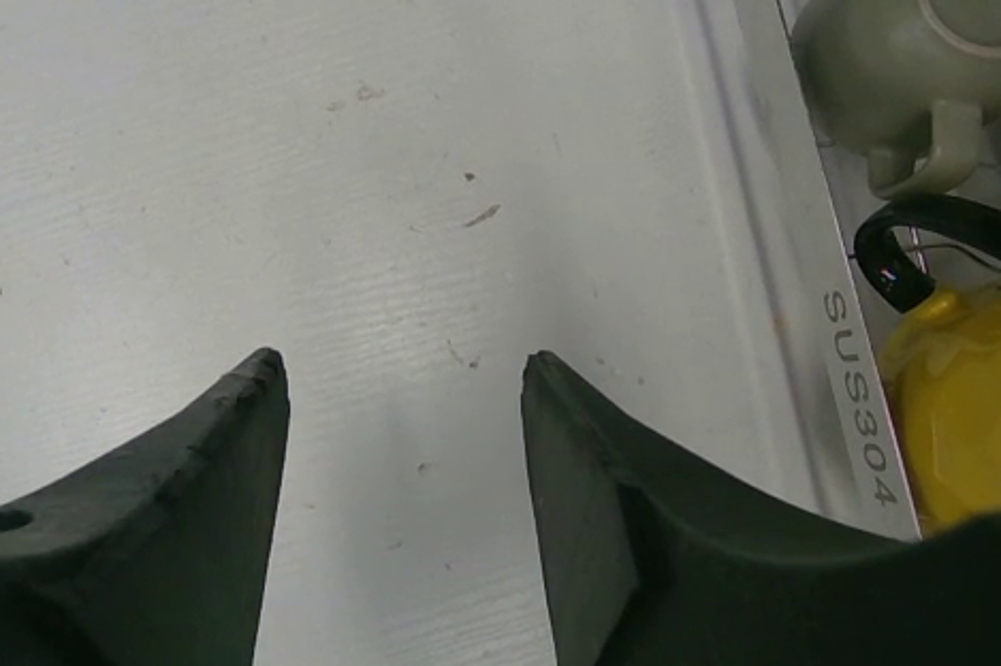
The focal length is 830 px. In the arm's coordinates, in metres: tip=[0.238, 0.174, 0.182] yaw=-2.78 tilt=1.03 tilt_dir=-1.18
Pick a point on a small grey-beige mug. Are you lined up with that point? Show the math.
Small grey-beige mug: at (948, 20)
Where the gripper would land if it went straight down: (430, 383)
Offset right in the picture ≈ 0.144 m
Offset up in the picture ≈ 0.095 m
Picture right, in the arm's axes = (cos(yaw), sin(yaw)) = (cos(-2.78), sin(-2.78)) = (-0.935, -0.354)
Picture up, in the arm's axes = (-sin(yaw), cos(yaw)) = (0.354, -0.935)
Move = offset right × picture right + offset up × picture up = 0.144 × (-0.935, -0.354) + 0.095 × (0.354, -0.935) = (-0.101, -0.140) m
Goal = tip + move = (0.238, 0.174) + (-0.101, -0.140) = (0.137, 0.034) m
Distance to move = √((-0.101)² + (-0.140)²) = 0.173 m
Lined up (within 0.02 m)? 0.173 ≥ 0.02, so no
